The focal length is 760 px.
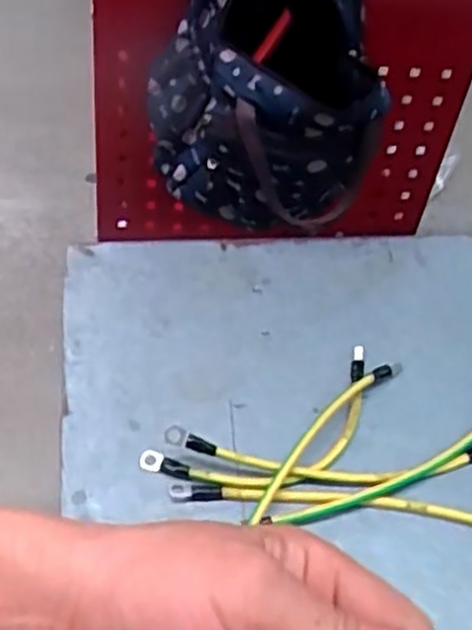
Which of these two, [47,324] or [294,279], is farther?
[47,324]

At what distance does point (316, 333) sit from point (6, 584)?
1.205 ft

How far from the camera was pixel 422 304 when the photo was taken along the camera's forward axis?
62.6 cm

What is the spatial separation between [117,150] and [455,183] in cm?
84.6

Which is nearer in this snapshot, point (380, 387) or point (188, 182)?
point (380, 387)

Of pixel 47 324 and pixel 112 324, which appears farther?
pixel 47 324

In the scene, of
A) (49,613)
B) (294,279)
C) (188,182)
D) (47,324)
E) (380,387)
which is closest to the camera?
(49,613)

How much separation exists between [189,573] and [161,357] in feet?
1.059

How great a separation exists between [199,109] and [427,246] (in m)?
0.261

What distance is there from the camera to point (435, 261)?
668 millimetres

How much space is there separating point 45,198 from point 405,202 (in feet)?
2.132

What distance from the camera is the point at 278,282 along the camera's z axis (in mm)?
627

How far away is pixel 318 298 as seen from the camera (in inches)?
24.25

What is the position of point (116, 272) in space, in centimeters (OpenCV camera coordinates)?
(-9.8, -3.5, 61.6)

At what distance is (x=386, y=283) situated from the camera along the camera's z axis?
63.9 centimetres

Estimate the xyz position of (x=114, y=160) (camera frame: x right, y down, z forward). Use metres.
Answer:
(-0.151, -0.193, 0.927)

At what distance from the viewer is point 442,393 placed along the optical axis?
0.561m

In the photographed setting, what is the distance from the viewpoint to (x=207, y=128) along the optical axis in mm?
716

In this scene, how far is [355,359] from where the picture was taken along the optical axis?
0.571 metres

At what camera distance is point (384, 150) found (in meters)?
0.912

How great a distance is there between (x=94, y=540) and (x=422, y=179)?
2.562 feet

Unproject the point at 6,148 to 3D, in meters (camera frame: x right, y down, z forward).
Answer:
(-0.448, -0.325, 1.437)

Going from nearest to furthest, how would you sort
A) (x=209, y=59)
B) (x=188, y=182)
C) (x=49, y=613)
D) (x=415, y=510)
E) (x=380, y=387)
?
1. (x=49, y=613)
2. (x=415, y=510)
3. (x=380, y=387)
4. (x=209, y=59)
5. (x=188, y=182)
